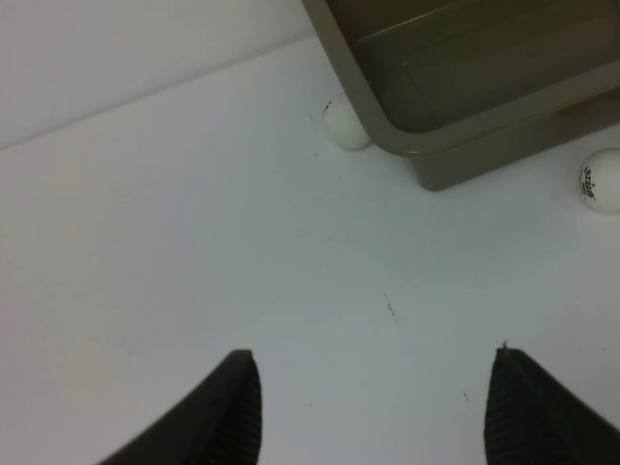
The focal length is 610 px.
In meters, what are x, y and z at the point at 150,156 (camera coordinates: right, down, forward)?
(-0.125, -0.060, 0.492)

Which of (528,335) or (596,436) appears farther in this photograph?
(528,335)

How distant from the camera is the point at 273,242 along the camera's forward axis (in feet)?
1.393

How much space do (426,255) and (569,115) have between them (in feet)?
0.409

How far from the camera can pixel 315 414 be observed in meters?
0.354

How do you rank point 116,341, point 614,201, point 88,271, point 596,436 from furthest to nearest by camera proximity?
point 88,271
point 116,341
point 614,201
point 596,436

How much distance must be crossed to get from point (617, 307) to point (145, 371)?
29.2 cm

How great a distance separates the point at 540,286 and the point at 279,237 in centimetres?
17.7

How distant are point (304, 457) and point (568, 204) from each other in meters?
0.233

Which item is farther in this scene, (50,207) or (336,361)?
(50,207)

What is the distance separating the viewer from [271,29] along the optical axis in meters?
0.513

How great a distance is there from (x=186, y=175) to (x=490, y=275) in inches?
9.45

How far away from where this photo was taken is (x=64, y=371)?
404 millimetres

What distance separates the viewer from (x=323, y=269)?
40.5cm

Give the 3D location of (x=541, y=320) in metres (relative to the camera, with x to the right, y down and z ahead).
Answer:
(0.139, 0.053, 0.355)

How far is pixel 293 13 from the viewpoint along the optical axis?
1.667 ft

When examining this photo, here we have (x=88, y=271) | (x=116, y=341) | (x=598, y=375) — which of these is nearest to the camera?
(x=598, y=375)

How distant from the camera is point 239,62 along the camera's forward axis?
529mm

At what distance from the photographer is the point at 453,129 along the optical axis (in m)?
0.328

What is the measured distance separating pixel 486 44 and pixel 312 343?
27.9 cm

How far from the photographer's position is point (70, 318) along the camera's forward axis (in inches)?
16.69

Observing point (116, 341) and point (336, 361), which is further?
point (116, 341)

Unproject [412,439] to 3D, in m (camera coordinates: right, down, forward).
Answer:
(0.057, 0.116, 0.334)
